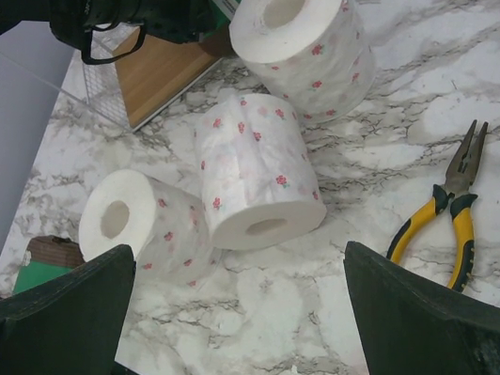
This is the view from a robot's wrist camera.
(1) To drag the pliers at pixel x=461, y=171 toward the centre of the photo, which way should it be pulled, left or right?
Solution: left
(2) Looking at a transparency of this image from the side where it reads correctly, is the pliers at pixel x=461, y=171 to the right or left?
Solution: right
